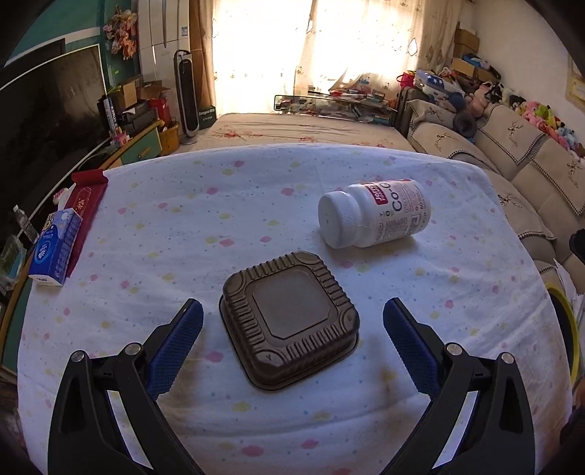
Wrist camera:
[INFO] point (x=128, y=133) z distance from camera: 48.8 inches
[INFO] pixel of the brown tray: (x=288, y=322)
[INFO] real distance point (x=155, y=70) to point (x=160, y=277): 93.6 inches
